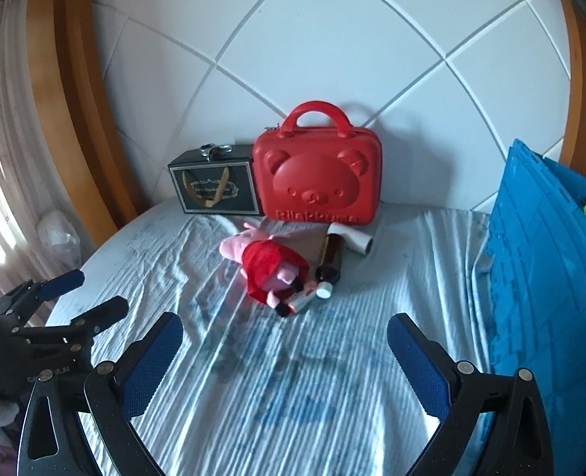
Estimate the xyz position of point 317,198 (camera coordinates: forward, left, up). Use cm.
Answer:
(54.6, -5.4, 8.8)

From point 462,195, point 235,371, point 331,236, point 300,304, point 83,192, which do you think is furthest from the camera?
point 83,192

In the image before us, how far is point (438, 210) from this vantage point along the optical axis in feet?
2.09

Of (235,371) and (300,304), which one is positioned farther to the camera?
(300,304)

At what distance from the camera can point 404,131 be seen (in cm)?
55.8

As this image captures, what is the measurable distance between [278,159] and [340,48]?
1.068 ft

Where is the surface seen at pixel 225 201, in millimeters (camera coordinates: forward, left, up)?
(679, 190, 104)

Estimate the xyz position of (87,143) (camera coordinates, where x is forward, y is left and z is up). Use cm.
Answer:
(64.0, 76.1, 35.9)

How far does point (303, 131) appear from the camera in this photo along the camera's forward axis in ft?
1.70

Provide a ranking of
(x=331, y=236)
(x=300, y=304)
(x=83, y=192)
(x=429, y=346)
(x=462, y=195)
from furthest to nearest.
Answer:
(x=83, y=192) → (x=462, y=195) → (x=331, y=236) → (x=300, y=304) → (x=429, y=346)

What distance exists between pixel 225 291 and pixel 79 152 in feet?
2.60

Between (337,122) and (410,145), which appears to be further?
(410,145)

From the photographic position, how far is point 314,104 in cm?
49.1

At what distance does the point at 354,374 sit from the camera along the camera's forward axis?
0.34 m

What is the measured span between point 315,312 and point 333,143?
1.114 feet

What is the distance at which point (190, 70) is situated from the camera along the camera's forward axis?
1.793 ft

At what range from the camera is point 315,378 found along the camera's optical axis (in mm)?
342

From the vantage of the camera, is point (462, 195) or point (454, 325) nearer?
point (454, 325)

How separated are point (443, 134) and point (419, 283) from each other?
0.40 meters

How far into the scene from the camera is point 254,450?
0.832 ft

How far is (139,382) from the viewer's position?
0.212 ft

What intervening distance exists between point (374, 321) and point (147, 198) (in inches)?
37.52

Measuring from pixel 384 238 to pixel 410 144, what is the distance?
0.27 m
